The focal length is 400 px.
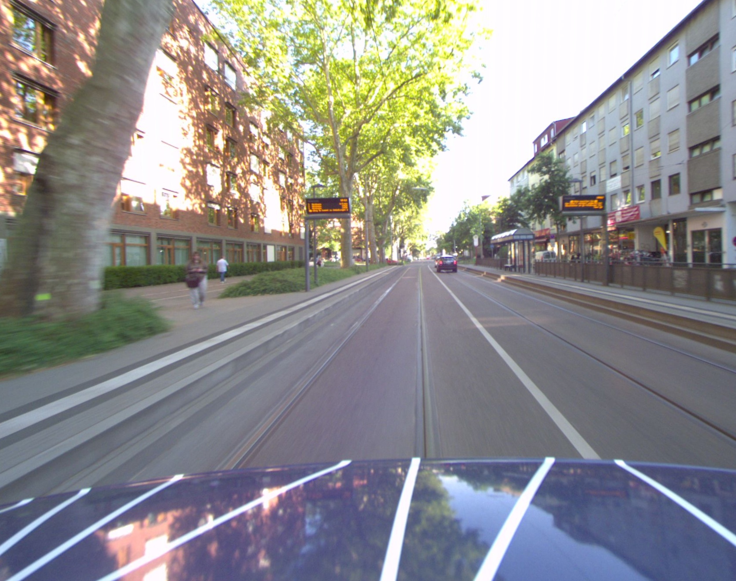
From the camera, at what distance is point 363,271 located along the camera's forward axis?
32.7 meters

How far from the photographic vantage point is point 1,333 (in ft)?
19.5

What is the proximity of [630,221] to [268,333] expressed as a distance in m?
28.0

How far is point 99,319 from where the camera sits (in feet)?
21.6

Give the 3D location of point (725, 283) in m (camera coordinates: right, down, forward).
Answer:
(8.46, -0.15, 8.36)

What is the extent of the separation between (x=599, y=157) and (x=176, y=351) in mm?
37364

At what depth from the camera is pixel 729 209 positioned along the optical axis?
1836cm

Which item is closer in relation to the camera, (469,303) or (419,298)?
(469,303)

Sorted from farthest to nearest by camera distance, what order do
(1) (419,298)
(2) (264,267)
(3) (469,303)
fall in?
(2) (264,267), (1) (419,298), (3) (469,303)

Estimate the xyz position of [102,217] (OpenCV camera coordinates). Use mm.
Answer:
(-3845, -1107, 6297)

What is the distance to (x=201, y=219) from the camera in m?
31.2

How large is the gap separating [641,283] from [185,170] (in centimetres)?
2880

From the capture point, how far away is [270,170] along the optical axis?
45.0 metres

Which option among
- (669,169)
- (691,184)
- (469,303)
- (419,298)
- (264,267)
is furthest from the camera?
(264,267)

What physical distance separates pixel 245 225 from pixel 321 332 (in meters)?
32.6

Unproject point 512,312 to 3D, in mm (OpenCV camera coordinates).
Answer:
(4185, 637, 10995)

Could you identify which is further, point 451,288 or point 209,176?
point 209,176

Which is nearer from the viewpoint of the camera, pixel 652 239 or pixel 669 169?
pixel 669 169

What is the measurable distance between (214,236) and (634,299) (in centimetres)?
3037

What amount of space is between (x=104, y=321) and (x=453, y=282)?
1921cm

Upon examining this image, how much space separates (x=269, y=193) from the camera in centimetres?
4432

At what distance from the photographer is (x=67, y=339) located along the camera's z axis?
19.2ft

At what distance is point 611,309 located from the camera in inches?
365
